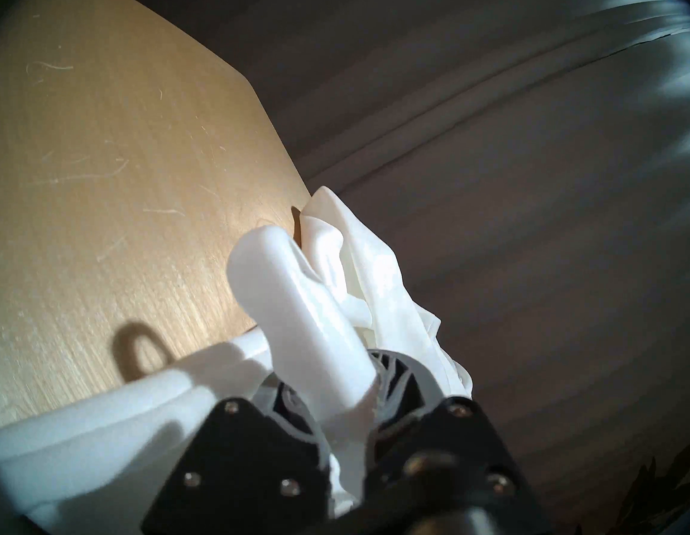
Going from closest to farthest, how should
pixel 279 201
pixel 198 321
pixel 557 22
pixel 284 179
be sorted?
pixel 198 321
pixel 279 201
pixel 284 179
pixel 557 22

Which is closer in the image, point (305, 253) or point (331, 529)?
point (331, 529)

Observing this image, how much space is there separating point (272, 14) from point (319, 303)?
123.6 centimetres

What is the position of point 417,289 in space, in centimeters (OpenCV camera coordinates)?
(25.2, 7.5, 100.1)

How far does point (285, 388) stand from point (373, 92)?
100.3 centimetres

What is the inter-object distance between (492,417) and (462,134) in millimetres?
1001

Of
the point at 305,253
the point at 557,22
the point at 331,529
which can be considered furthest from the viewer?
the point at 557,22

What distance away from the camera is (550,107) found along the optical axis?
0.807m

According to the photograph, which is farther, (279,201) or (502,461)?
(279,201)

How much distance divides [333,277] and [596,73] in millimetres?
1177

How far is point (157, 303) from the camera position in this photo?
0.127 m

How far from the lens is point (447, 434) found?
0.069m

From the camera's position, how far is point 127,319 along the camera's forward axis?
10.9 cm

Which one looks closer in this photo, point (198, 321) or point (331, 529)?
point (331, 529)

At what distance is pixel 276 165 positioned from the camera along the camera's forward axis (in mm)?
356

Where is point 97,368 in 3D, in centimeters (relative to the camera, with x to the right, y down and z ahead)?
(-8.7, 3.5, 9.0)

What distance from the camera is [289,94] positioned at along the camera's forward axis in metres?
0.946

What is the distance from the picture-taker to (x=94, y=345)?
0.302 feet

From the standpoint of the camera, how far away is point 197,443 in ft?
0.216

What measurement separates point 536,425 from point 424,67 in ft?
4.278

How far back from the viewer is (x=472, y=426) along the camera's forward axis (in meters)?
0.071

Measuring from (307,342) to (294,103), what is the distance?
41.15 inches

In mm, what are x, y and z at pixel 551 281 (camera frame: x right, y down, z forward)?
(688, 48, 898)
